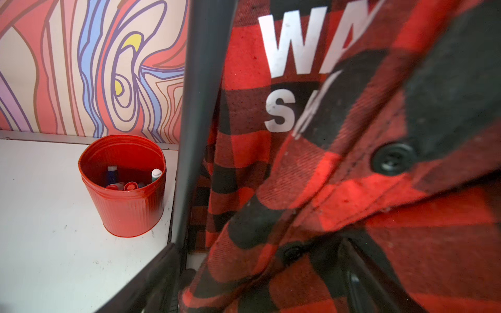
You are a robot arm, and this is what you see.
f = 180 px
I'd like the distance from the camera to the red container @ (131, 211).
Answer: Somewhere near 26.9 cm.
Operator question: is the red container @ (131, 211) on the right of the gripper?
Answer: No
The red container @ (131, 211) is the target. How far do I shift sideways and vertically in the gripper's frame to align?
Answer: It's 18.4 cm left and 10.7 cm down in the gripper's frame.
